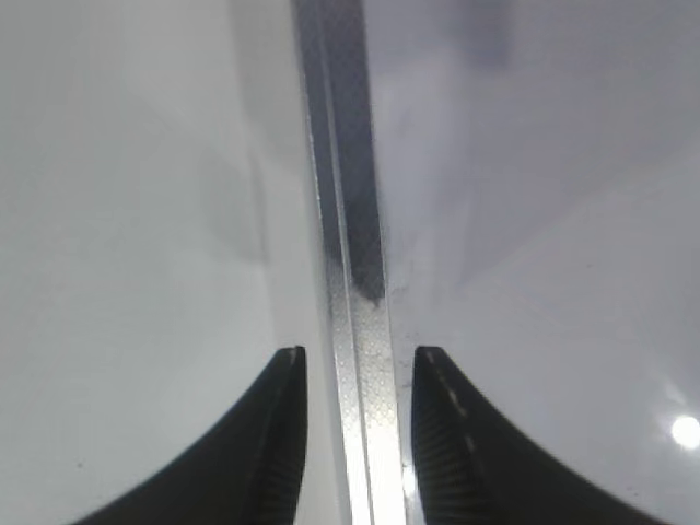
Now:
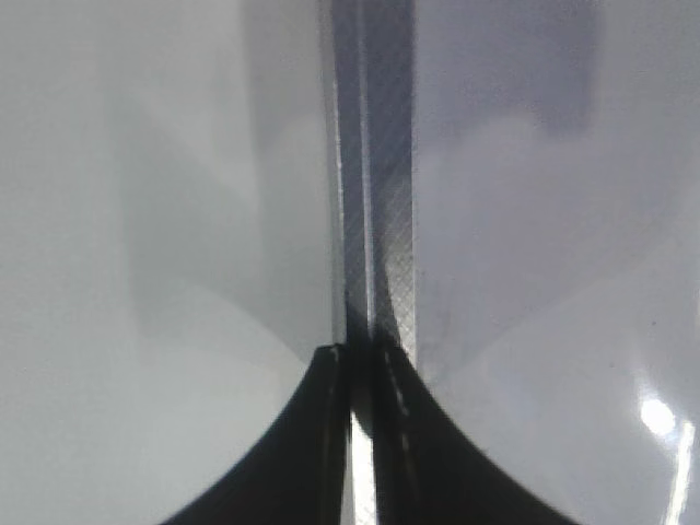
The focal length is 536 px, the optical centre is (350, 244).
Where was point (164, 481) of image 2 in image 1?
[185, 406]
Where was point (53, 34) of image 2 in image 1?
[100, 50]
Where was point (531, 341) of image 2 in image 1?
[477, 284]
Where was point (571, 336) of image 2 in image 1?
[510, 279]
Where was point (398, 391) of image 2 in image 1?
on the gripper
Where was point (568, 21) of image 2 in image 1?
[486, 28]
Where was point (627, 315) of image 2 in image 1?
[555, 261]
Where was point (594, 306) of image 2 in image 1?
[527, 254]
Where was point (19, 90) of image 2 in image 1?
[75, 92]
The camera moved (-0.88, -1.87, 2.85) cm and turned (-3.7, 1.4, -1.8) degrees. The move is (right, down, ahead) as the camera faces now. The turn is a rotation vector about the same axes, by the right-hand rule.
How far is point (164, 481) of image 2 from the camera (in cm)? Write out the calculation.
Match in image 1: (185, 406)
Lens distortion: small
Without the rotation = (185, 406) rotated by (3.7, -1.4, 1.8) degrees = (169, 365)
Parallax in y = 365 - 481 = -116 px
Pixels from centre = 365 - 244 = 121 px
Depth = (focal length * move down - pixels from centre * move ahead) / parallax = (536 * (-1.87) - 121 * 2.85) / (-116) = (-1002.32 - 344.85) / (-116) = -1347.17 / (-116) = 11.6 cm
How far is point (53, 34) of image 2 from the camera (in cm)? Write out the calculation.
Match in image 1: (100, 50)
Lens distortion: small
Without the rotation = (100, 50) rotated by (3.7, -1.4, 1.8) degrees = (84, -1)
Parallax in y = -1 - 34 = -35 px
Pixels from centre = -1 - 244 = -245 px
Depth = (focal length * move down - pixels from centre * move ahead) / parallax = (536 * (-1.87) - (-245) * 2.85) / (-35) = (-1002.32 - (-698.25)) / (-35) = -304.07 / (-35) = 8.7 cm
